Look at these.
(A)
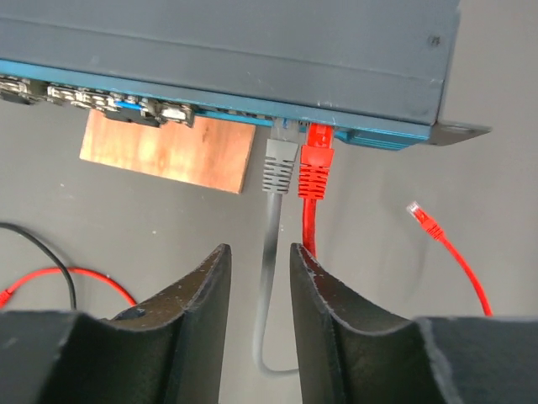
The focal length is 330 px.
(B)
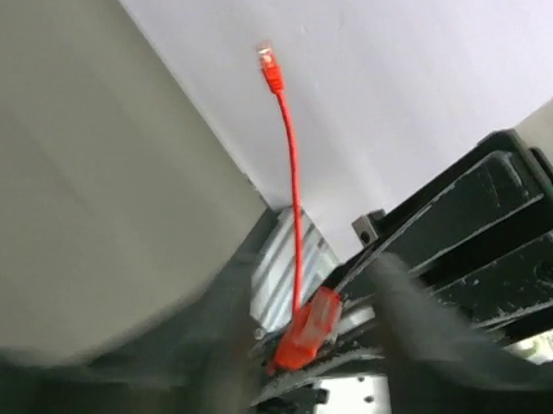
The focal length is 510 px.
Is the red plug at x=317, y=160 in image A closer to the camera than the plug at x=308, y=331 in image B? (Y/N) Y
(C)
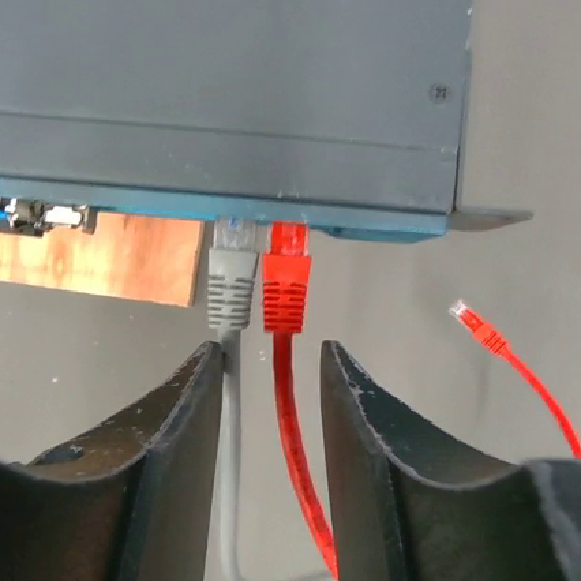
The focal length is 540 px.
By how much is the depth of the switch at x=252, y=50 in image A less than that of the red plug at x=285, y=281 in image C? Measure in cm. 2.2 cm
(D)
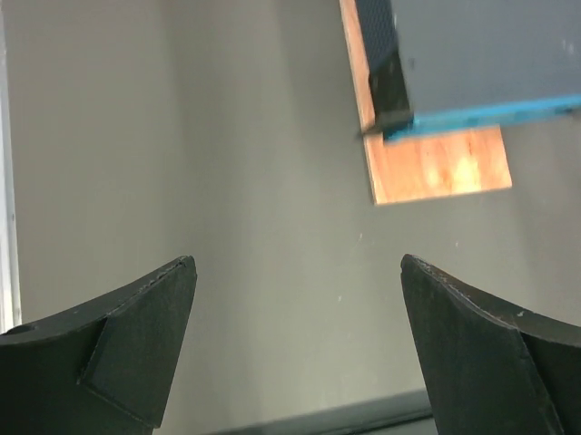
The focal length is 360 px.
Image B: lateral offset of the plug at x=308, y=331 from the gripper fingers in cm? Left 0.1 cm
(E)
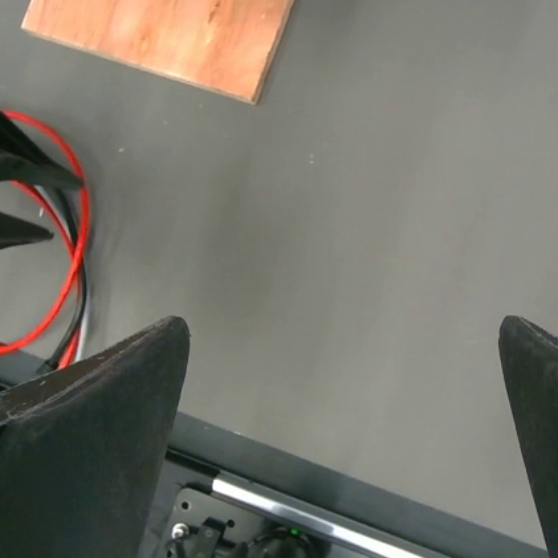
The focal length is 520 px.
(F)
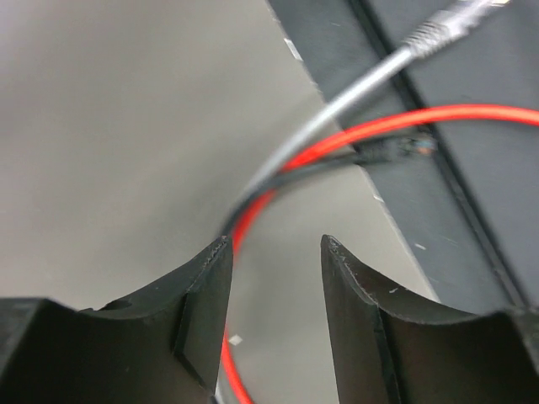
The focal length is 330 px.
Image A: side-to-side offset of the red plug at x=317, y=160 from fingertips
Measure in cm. Right 2.4 cm
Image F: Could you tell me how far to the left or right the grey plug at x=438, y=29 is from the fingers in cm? Right 7.5 cm
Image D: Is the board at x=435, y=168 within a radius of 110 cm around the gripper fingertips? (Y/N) Y
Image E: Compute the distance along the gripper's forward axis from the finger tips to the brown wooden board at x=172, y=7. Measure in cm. Approx. 37.8 cm
